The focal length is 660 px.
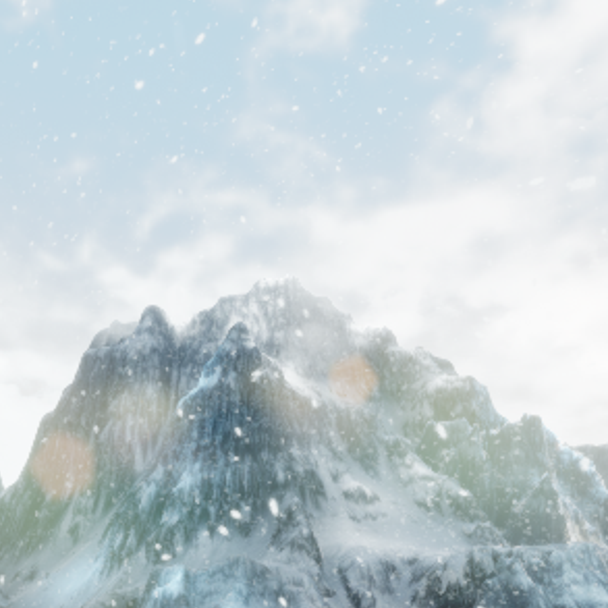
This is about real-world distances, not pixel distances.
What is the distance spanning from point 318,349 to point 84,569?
25338mm

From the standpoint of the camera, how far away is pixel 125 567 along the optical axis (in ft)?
99.5

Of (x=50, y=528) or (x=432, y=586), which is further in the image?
(x=50, y=528)

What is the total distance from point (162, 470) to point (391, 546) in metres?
12.8

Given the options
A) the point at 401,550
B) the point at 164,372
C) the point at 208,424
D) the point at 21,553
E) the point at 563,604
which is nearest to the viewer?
the point at 563,604

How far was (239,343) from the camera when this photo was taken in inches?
1569

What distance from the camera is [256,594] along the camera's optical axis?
21.9m

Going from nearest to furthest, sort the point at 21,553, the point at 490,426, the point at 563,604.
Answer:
the point at 563,604
the point at 21,553
the point at 490,426

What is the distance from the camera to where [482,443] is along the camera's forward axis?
140 feet

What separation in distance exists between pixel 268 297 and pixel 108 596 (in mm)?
31568

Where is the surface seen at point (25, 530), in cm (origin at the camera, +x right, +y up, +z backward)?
(-1817, -1491, -3990)

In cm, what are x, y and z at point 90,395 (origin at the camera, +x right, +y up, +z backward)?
(-1564, -691, -4669)

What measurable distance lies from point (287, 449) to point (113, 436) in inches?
569

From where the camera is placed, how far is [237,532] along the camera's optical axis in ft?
101

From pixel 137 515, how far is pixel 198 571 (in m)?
11.1

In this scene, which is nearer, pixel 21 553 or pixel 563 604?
pixel 563 604

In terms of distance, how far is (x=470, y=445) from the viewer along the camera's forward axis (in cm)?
4196

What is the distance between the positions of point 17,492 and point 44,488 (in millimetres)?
2132

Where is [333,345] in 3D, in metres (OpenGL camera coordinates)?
(2.16, -3.79, -53.46)

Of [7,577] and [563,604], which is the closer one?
[563,604]

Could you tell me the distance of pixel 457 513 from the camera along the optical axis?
119 ft

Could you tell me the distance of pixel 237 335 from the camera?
1596 inches

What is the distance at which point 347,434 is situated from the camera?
4145cm
